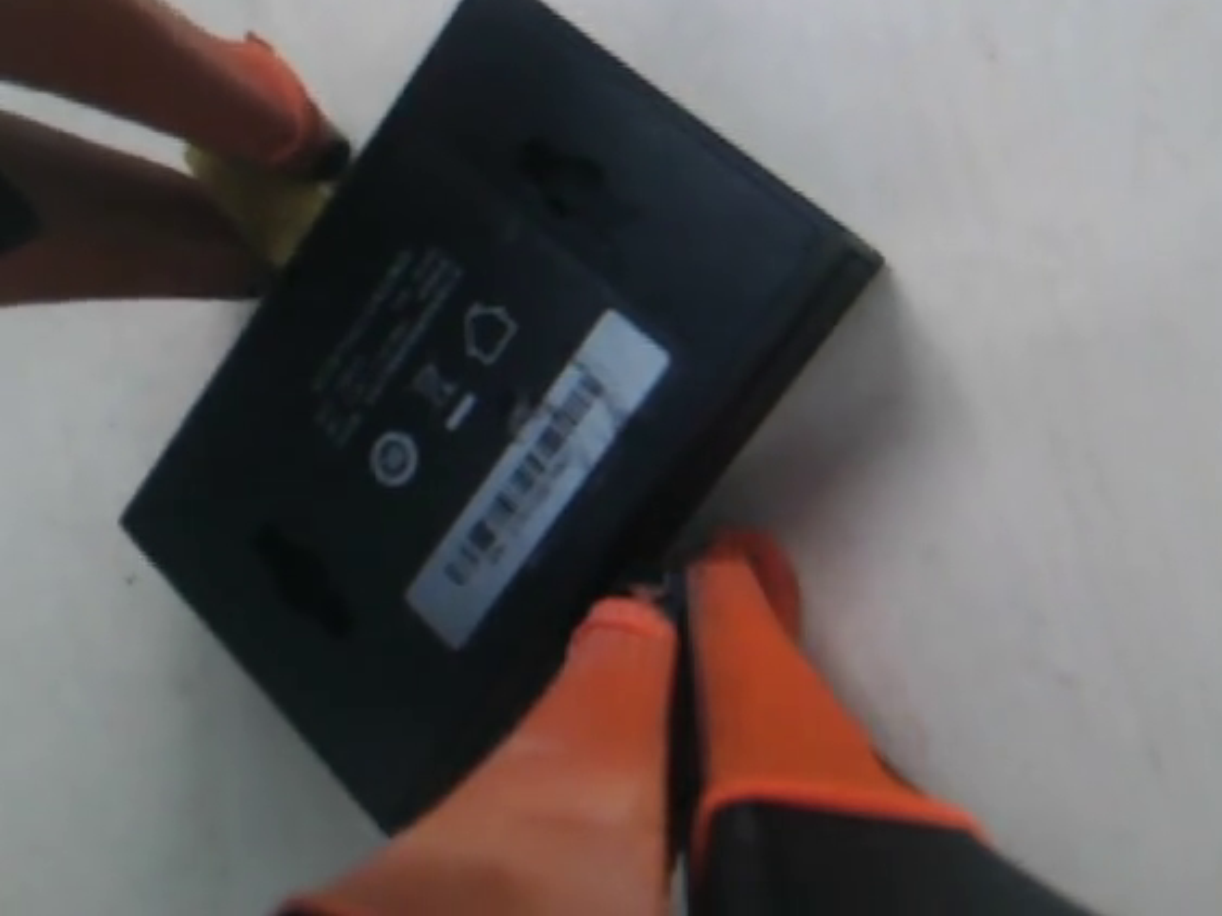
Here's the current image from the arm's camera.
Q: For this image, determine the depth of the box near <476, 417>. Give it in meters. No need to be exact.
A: 0.12 m
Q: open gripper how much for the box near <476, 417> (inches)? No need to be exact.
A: 2 in
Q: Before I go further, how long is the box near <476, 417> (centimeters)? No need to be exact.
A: 8 cm
